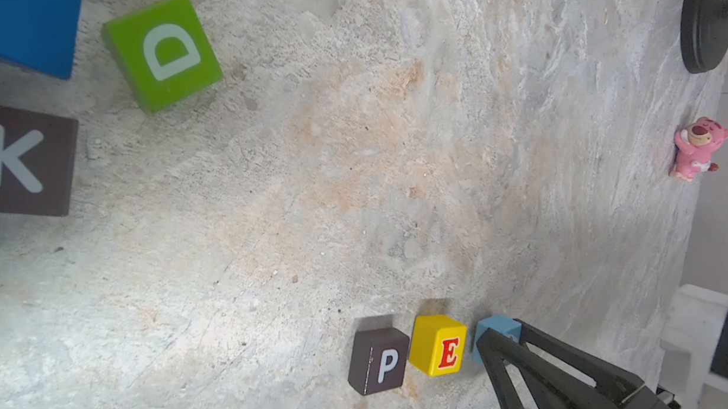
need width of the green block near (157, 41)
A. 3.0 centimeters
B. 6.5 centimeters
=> A.
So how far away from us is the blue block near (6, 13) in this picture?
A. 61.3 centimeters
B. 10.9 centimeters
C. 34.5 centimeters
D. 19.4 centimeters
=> B.
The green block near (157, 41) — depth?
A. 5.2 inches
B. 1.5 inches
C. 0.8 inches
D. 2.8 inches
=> A.
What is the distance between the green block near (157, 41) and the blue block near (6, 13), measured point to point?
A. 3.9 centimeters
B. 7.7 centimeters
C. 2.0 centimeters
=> A.
